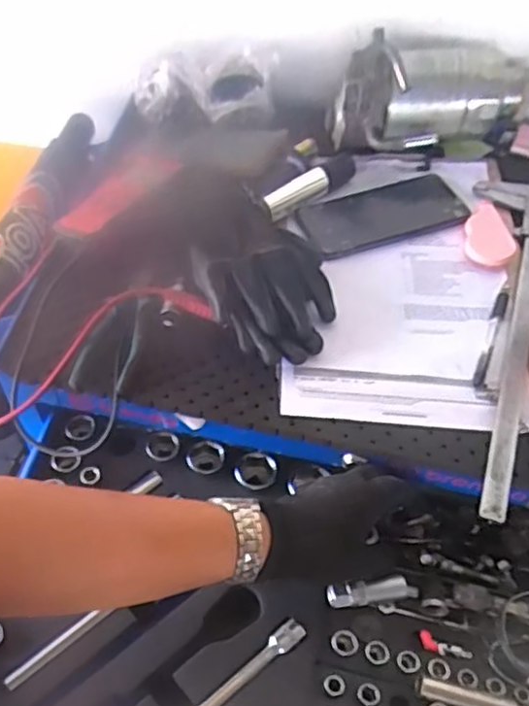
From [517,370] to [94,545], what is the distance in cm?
39.3

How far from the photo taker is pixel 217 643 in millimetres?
500

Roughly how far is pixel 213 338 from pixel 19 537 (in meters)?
0.259

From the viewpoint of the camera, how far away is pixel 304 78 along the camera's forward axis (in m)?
0.835

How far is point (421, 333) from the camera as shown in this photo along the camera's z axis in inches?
24.59

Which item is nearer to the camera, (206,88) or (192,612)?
(192,612)

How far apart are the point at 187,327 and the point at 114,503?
0.210 m

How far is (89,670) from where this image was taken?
47.4 centimetres

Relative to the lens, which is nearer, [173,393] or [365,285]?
[173,393]

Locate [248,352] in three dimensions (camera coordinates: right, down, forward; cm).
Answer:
(-1.8, 0.4, 58.0)

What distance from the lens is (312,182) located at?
71.3cm

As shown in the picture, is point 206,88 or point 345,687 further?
point 206,88

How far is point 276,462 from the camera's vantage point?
598 millimetres

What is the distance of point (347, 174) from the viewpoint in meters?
0.748

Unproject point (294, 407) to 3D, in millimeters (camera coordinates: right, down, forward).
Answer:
(23, 51, 561)

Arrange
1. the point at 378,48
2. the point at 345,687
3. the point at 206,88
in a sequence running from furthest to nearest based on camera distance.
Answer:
the point at 206,88 → the point at 378,48 → the point at 345,687

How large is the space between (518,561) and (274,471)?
8.86 inches

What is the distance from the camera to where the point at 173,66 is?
0.786 m

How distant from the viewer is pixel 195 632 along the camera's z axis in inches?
19.80

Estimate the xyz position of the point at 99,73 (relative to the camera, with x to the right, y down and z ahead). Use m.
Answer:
(-0.258, -0.413, 1.009)

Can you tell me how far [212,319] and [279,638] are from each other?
286mm

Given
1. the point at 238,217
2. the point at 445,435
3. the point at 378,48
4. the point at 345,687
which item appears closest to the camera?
the point at 345,687

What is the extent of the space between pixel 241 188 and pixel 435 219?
0.660 feet
